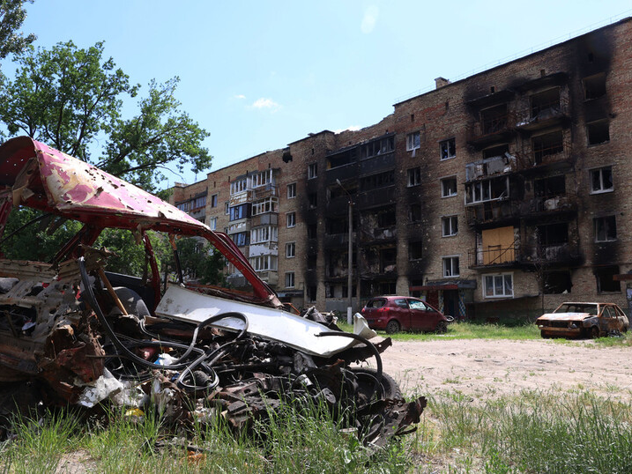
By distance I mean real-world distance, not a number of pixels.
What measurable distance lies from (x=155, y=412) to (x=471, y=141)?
119 feet

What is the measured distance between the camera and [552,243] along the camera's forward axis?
33187 mm

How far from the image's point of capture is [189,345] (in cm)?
461

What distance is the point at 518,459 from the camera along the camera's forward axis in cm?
397

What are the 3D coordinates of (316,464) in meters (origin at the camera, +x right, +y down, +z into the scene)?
(0.00, 1.37, 3.16)

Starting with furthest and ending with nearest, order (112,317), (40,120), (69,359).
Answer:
(40,120) → (112,317) → (69,359)

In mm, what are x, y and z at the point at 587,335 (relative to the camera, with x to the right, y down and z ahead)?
(10042, 3649, 20124)

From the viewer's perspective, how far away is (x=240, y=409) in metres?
3.68

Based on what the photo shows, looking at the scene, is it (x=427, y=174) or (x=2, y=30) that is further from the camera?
(x=427, y=174)

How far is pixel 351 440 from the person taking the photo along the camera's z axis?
11.1 feet

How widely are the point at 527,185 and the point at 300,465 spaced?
34.8 m

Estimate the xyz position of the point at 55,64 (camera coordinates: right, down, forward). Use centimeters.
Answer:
(-1348, -890, 2640)

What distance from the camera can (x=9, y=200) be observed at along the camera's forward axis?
4.66 metres

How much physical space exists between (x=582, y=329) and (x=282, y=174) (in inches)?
1400

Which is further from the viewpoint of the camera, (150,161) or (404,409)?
(150,161)

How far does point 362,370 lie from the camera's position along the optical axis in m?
4.62

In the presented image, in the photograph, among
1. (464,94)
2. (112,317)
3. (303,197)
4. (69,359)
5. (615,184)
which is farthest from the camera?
(303,197)

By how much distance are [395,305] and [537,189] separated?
16.5 metres

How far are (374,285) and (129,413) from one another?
39.9 meters

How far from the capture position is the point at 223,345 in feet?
14.4

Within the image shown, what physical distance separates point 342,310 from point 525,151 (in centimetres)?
1787

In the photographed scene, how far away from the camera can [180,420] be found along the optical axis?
370cm

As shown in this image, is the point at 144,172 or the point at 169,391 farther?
the point at 144,172
